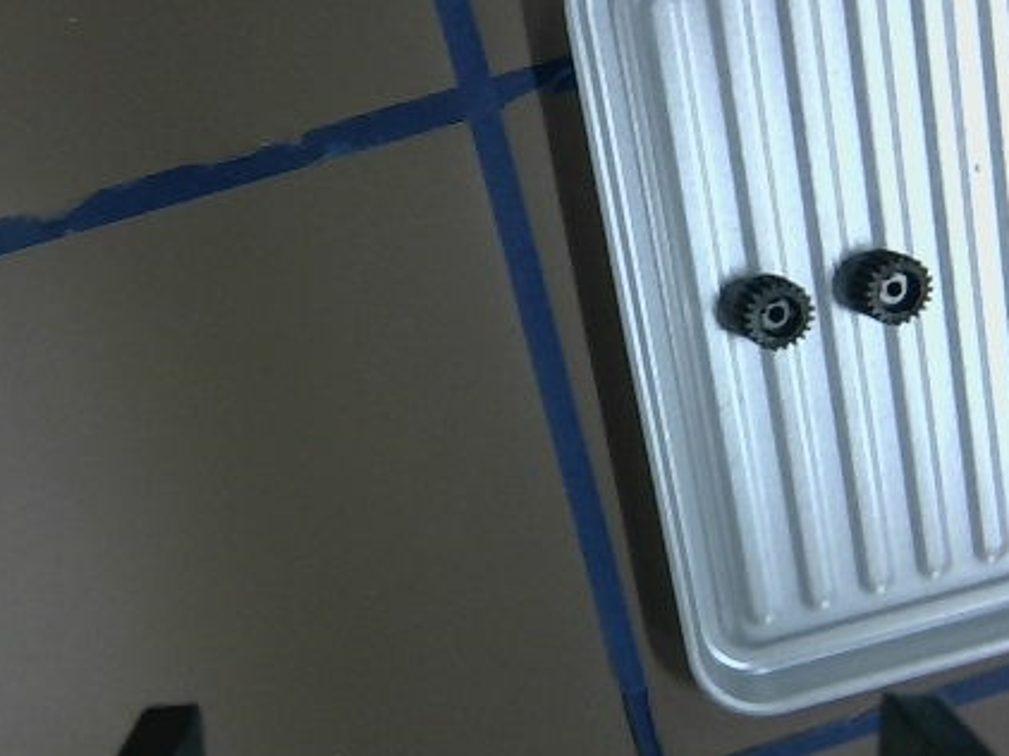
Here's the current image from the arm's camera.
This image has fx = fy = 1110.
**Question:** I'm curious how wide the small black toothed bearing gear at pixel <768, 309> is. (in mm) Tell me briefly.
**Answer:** Around 26 millimetres, I'd say.

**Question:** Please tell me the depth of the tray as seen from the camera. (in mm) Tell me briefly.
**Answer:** Approximately 327 millimetres.

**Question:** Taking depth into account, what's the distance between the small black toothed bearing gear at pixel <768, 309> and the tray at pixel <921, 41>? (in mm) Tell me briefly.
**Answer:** Just about 90 millimetres.

